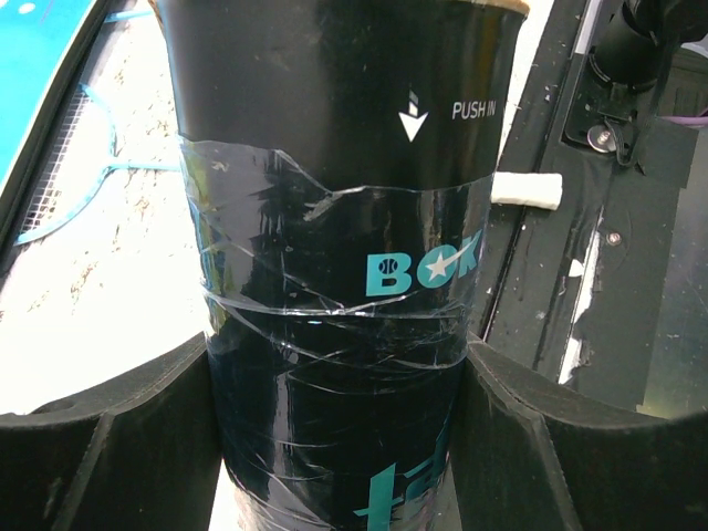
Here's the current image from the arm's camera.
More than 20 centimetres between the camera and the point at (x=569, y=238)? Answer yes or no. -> Yes
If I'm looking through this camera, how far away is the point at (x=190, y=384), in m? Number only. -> 0.098
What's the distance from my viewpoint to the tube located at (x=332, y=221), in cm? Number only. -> 6.9
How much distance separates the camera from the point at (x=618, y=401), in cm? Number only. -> 32.7
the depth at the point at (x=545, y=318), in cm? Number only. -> 35.2
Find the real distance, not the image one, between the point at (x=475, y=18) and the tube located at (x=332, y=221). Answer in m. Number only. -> 0.036
